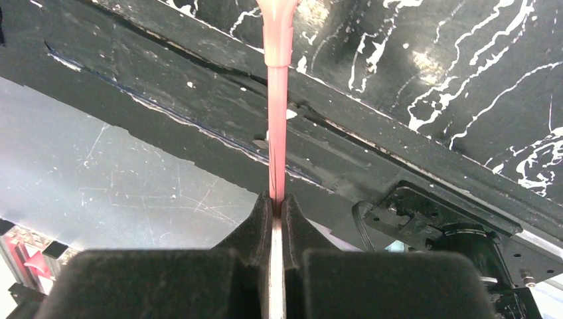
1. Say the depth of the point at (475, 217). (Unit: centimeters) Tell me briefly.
Depth: 28.4 centimetres.
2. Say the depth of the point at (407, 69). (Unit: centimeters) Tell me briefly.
Depth: 21.3 centimetres.
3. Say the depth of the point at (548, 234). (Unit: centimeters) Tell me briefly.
Depth: 28.1 centimetres.
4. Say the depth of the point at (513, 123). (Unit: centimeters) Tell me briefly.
Depth: 21.8 centimetres.
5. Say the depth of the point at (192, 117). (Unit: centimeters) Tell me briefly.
Depth: 29.1 centimetres.
